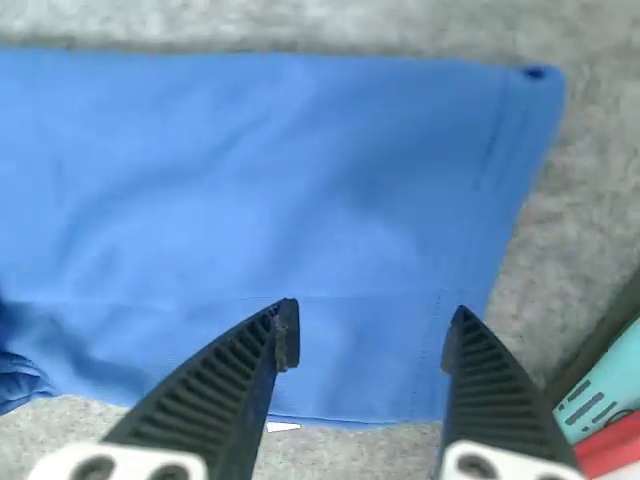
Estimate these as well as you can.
- What distance is the blue shirt @ 261,191 from the camera at, in centimetres?
- 16.9 cm.
- Could you estimate how far the spot at pixel 166,311 is from the camera, in centimetres?
- 19.0 cm.
- Can you tell how far the spot at pixel 224,176 is from the camera, in centimetres?
- 16.7 cm.
- Please tell me the depth of the spot at pixel 125,307 as seen from the camera. I need it in centimetres.
- 18.9 cm.
- Along the viewing direction, how far away is the spot at pixel 25,193, in centimetres?
- 17.1 cm.
- Need depth of the spot at pixel 248,37 from the camera. I need it in centimetres.
- 14.9 cm.
- I want to know how far the spot at pixel 473,136 is from the camera. I need it in centimetres.
- 15.8 cm.
